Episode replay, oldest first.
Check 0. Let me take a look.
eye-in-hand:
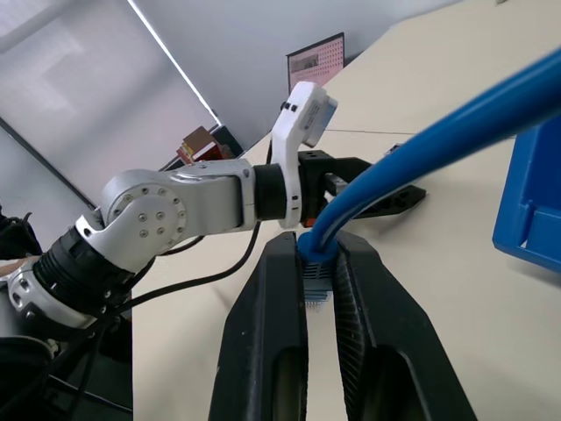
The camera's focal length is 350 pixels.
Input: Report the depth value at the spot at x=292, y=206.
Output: 0.265 m
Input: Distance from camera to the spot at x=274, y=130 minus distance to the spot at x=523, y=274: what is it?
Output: 0.081 m
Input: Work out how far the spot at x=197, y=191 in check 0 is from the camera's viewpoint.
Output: 0.250 m
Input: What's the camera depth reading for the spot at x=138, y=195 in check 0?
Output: 0.229 m
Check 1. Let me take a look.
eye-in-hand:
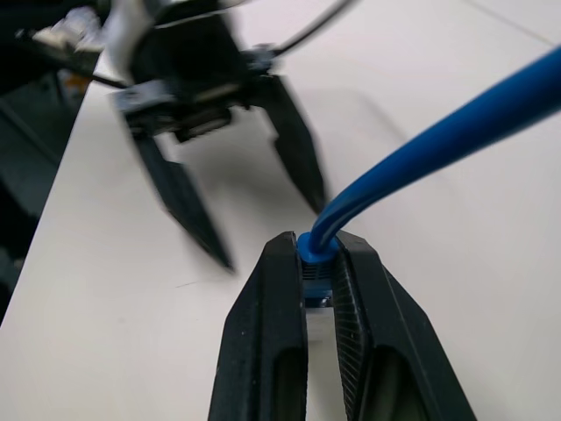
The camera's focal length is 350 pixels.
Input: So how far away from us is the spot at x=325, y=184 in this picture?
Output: 0.163 m
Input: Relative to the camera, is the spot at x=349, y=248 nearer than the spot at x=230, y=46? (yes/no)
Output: Yes
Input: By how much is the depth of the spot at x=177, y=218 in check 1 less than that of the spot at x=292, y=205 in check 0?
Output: 0.118 m
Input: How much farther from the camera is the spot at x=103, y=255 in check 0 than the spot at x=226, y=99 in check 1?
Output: 0.073 m
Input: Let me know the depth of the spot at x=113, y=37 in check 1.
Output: 0.143 m
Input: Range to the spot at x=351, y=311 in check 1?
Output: 0.066 m
